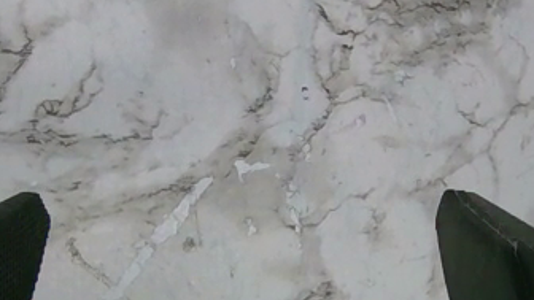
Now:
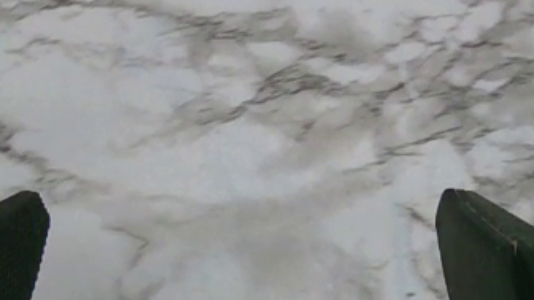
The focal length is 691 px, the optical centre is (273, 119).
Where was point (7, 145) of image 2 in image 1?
out of view
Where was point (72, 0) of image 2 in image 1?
out of view
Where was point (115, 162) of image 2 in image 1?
out of view
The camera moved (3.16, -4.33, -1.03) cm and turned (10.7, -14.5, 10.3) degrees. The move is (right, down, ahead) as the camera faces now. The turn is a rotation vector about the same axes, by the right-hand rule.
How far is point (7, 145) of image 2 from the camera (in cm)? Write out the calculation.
Same point in image 1: out of view, so can't triangulate
Depth by eye ≈ 24.7 cm
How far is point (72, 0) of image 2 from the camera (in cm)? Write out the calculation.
Same point in image 1: out of view, so can't triangulate
Depth by eye ≈ 26.5 cm
